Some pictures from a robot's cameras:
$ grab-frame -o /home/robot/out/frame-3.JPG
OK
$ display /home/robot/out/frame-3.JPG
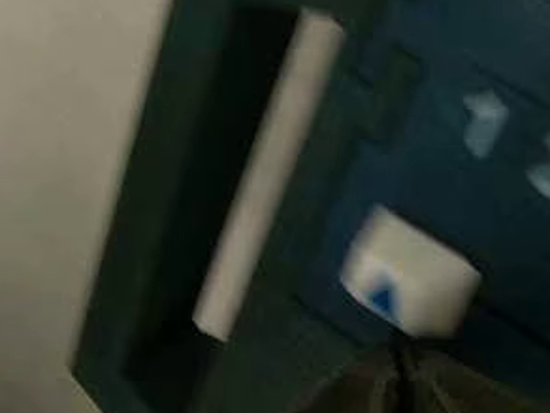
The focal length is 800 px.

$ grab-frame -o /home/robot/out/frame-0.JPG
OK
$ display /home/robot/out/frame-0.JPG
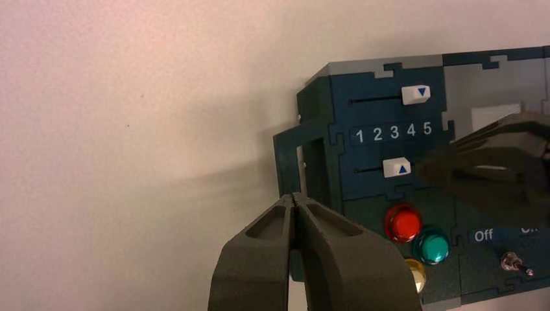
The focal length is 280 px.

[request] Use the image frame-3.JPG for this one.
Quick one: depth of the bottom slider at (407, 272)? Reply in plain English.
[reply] Roughly 131 millimetres from the viewpoint.
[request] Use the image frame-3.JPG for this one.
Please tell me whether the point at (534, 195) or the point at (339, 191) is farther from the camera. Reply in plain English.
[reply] That's the point at (339, 191).
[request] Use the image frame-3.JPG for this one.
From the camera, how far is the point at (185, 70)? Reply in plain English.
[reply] The depth is 159 millimetres.
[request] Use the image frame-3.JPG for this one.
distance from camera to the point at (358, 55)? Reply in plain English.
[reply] Approximately 137 millimetres.
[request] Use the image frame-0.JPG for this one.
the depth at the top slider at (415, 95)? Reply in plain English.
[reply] Maybe 212 millimetres.
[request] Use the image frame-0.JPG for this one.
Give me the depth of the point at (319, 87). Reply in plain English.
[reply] The camera is 217 millimetres from the point at (319, 87).
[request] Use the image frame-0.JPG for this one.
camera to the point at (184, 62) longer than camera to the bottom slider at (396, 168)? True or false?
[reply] True.
